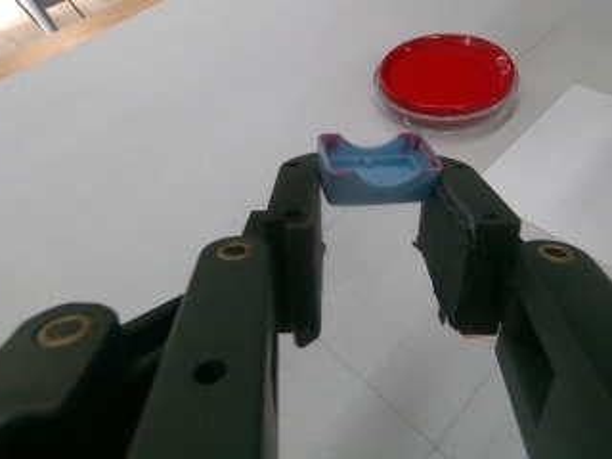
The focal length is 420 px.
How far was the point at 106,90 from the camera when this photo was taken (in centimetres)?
30.1

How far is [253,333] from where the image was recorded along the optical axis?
0.200ft

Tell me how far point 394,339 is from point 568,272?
9.2cm

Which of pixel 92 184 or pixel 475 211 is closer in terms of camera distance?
pixel 475 211

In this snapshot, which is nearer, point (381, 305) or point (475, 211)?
point (475, 211)

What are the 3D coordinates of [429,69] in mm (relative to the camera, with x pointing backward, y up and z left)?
(-235, 93, -72)

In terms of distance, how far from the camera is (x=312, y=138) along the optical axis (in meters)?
0.23

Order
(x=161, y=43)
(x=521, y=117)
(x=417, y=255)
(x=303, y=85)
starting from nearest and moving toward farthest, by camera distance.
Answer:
(x=417, y=255)
(x=521, y=117)
(x=303, y=85)
(x=161, y=43)

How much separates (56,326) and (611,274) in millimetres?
182

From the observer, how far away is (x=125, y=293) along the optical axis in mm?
191

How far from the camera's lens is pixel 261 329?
2.43 inches

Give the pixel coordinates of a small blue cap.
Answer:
[379,169]

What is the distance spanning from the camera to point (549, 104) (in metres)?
0.22

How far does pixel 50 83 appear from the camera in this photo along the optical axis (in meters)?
0.32

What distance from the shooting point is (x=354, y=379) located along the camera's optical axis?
0.490ft

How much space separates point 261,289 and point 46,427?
0.03 m

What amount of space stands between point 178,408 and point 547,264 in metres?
0.07

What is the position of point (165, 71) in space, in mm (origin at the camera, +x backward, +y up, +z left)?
(-305, 112, 99)
